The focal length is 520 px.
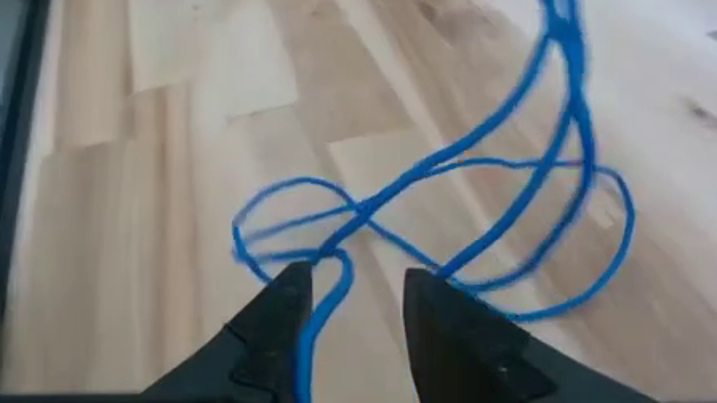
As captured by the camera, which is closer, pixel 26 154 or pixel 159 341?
pixel 159 341

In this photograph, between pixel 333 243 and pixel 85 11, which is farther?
pixel 85 11

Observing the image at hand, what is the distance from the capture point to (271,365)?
63 mm

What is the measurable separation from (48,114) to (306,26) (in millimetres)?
153

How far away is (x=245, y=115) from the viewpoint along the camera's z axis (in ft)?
0.837

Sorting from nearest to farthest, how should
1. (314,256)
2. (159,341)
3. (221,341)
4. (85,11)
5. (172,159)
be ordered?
(221,341), (159,341), (314,256), (172,159), (85,11)

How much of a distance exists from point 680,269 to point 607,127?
7.8 cm

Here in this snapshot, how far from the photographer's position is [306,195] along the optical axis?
0.723 ft

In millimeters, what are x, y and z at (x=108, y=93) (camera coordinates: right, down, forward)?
(-136, -58, 268)

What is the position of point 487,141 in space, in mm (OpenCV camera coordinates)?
(58, -27, 242)

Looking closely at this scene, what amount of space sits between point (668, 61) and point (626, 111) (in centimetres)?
5.1

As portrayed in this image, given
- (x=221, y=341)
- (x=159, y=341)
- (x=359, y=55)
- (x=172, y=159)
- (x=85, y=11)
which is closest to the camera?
(x=221, y=341)

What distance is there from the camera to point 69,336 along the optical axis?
176 millimetres

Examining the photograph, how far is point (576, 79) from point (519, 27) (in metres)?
0.053

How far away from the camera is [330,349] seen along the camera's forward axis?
0.175 m

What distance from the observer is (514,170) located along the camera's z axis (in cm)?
22.9

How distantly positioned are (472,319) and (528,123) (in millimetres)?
187

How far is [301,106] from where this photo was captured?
0.851ft

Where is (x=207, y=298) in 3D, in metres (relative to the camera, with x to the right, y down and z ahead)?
(-0.056, 0.036, 0.187)

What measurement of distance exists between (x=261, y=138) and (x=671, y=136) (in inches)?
7.31

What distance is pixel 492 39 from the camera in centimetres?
29.7

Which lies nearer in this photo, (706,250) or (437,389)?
(437,389)

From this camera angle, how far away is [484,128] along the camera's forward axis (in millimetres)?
248
